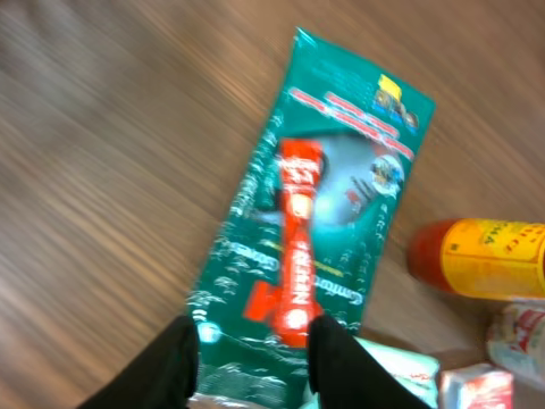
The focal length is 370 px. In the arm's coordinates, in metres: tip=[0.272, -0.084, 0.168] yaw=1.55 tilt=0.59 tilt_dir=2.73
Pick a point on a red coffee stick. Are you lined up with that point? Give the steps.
Red coffee stick: at (295, 312)
Spot straight below the gripper: (193, 269)
Gap right in the picture: about 0.073 m
Gap up in the picture: about -0.029 m
Picture right, in the arm's axes = (cos(yaw), sin(yaw)) = (cos(1.55), sin(1.55)) = (0.021, 1.000)
Picture up, in the arm's axes = (-sin(yaw), cos(yaw)) = (-1.000, 0.021)
Move = gap right * picture right + gap up * picture up = 0.073 * (0.021, 1.000) + (-0.029) * (-1.000, 0.021) = (0.031, 0.072) m
Goal = tip + move = (0.272, -0.084) + (0.031, 0.072) = (0.303, -0.012) m
Distance to move = sqrt(0.031^2 + 0.072^2) = 0.078 m
Lined up (within 0.02 m)? 0.078 >= 0.02, so no
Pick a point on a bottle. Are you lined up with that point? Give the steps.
Bottle: at (479, 257)
Spot straight below the gripper: (193, 269)
Gap right in the picture: about 0.184 m
Gap up in the picture: about 0.014 m
Picture right, in the arm's axes = (cos(yaw), sin(yaw)) = (cos(1.55), sin(1.55)) = (0.021, 1.000)
Picture up, in the arm's axes = (-sin(yaw), cos(yaw)) = (-1.000, 0.021)
Move = gap right * picture right + gap up * picture up = 0.184 * (0.021, 1.000) + 0.014 * (-1.000, 0.021) = (-0.010, 0.184) m
Goal = tip + move = (0.272, -0.084) + (-0.010, 0.184) = (0.262, 0.100) m
Distance to move = sqrt((-0.010)^2 + 0.184^2) = 0.184 m
Lined up (within 0.02 m)? 0.184 >= 0.02, so no
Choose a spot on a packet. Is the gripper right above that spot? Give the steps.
Packet: at (345, 107)
Spot straight below the gripper: (193, 269)
Gap right in the picture: about 0.117 m
Gap up in the picture: about 0.131 m
Picture right, in the arm's axes = (cos(yaw), sin(yaw)) = (cos(1.55), sin(1.55)) = (0.021, 1.000)
Picture up, in the arm's axes = (-sin(yaw), cos(yaw)) = (-1.000, 0.021)
Move = gap right * picture right + gap up * picture up = 0.117 * (0.021, 1.000) + 0.131 * (-1.000, 0.021) = (-0.129, 0.120) m
Goal = tip + move = (0.272, -0.084) + (-0.129, 0.120) = (0.143, 0.036) m
Distance to move = sqrt((-0.129)^2 + 0.120^2) = 0.176 m
Lined up (within 0.02 m)? 0.176 >= 0.02, so no
